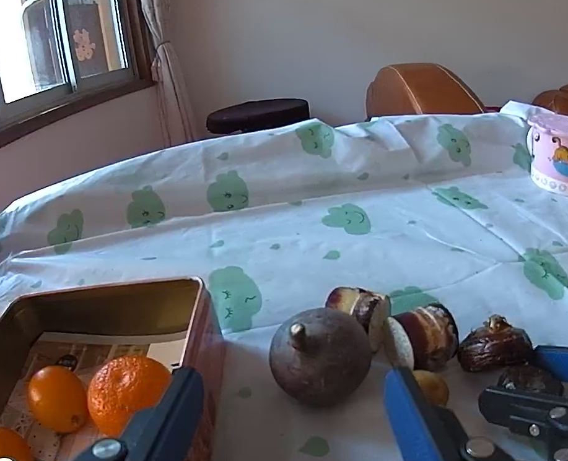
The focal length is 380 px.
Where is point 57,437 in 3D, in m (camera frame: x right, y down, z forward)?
(-0.129, 0.111, 0.161)

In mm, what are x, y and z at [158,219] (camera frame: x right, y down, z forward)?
(-134, -14, 392)

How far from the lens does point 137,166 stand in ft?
1.368

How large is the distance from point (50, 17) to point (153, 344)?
1904 millimetres

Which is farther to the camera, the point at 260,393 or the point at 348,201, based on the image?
the point at 348,201

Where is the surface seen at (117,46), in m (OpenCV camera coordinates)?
(-0.995, -1.142, 1.939)

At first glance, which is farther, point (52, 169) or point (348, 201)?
point (52, 169)

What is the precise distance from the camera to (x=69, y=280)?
1.017ft

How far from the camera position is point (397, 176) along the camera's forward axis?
1.369ft

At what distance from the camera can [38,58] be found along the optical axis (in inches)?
52.55

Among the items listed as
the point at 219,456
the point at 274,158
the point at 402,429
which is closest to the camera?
the point at 402,429

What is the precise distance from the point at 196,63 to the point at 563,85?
260.2 centimetres

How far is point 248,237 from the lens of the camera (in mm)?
341

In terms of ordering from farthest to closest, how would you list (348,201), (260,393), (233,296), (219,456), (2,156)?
(2,156)
(348,201)
(233,296)
(260,393)
(219,456)

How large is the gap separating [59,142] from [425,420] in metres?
1.681

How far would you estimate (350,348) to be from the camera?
164mm

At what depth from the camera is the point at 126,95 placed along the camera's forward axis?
6.193 ft

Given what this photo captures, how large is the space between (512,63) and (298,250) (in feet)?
8.685

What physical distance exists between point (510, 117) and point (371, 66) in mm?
2018

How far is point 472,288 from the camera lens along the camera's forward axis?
0.781 ft

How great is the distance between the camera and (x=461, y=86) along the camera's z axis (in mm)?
1266

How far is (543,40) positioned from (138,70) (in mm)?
2697

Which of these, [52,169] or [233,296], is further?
[52,169]
